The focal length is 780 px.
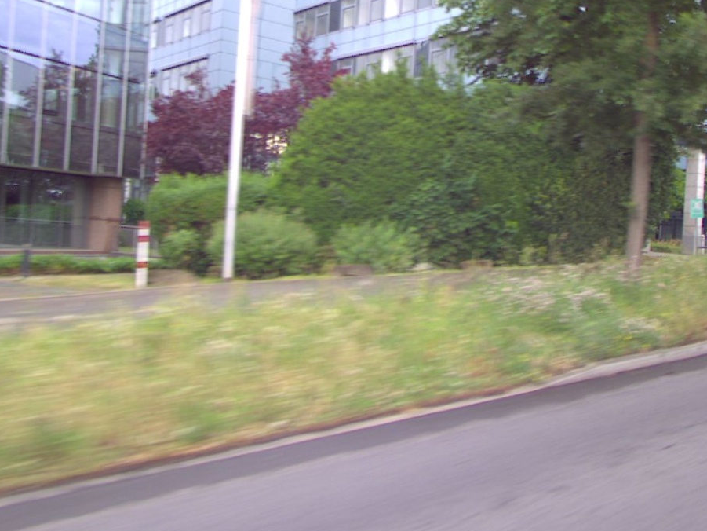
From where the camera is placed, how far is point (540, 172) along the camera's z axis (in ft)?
62.9

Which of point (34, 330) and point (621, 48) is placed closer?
point (34, 330)

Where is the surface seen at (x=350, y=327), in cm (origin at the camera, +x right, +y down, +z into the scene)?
(-3, 53, 702)

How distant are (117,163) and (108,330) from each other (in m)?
24.1

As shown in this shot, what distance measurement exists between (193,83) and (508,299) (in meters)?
23.6

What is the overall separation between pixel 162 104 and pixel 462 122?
15958 millimetres

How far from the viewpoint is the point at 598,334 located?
7.85 m

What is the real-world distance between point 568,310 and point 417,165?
375 inches

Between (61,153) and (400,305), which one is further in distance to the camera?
(61,153)

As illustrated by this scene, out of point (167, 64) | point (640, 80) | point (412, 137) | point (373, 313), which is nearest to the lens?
point (373, 313)

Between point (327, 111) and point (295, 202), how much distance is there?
227cm

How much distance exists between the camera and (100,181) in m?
29.9

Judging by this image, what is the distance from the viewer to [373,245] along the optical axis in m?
16.4

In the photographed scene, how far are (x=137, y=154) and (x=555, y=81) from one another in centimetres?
2160

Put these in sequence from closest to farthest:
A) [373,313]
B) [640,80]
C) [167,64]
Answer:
1. [373,313]
2. [640,80]
3. [167,64]

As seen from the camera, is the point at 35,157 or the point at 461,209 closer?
the point at 461,209

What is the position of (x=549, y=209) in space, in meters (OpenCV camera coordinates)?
(4.84, -1.35, 19.17)

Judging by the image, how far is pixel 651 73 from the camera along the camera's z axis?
1084 centimetres

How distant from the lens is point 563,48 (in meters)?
12.6

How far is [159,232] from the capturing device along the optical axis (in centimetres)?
2101

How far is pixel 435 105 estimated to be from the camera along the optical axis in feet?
59.7

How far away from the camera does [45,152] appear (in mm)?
26401

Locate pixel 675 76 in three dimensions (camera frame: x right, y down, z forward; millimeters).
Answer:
(4266, -2409, 10183)
